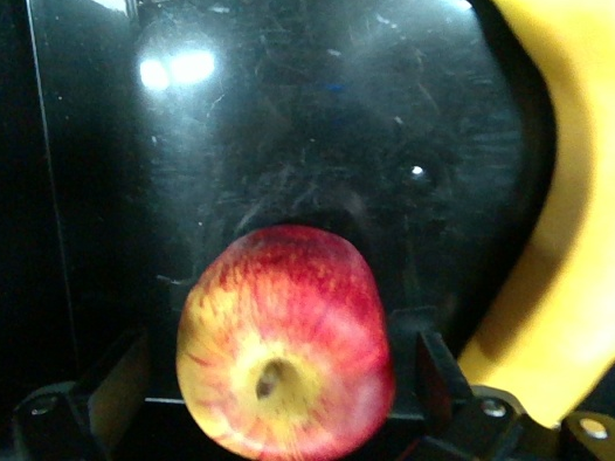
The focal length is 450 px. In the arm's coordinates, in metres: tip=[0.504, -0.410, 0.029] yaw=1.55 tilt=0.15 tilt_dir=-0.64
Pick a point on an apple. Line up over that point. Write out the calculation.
Apple: at (284, 343)
Spot straight below the gripper: (282, 356)
Error right in the picture ~ 0.007 m
Error up in the picture ~ 0.027 m
Picture right, in the arm's axes = (cos(yaw), sin(yaw)) = (cos(1.55), sin(1.55)) = (0.021, 1.000)
Picture up, in the arm's axes = (-sin(yaw), cos(yaw)) = (-1.000, 0.021)
Move = error right * picture right + error up * picture up = 0.007 * (0.021, 1.000) + 0.027 * (-1.000, 0.021) = (-0.027, 0.008) m
Target = tip + move = (0.504, -0.410) + (-0.027, 0.008) = (0.477, -0.402) m
Length of the move = sqrt((-0.027)**2 + 0.008**2) = 0.028 m
Lined up before the move (within 0.02 m)? 0.028 >= 0.02, so no
